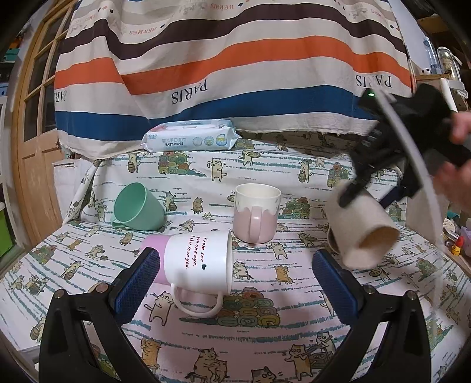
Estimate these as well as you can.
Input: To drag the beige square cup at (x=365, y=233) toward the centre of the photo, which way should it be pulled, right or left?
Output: Left
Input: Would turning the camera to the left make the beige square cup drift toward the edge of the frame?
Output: Yes
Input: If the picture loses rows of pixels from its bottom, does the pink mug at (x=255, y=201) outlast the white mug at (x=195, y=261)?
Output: Yes
